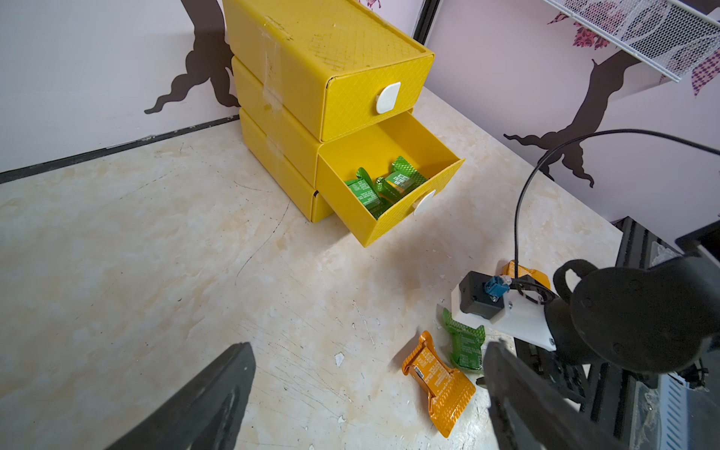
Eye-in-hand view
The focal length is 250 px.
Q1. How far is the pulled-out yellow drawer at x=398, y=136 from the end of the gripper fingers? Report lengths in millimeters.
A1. 381 mm

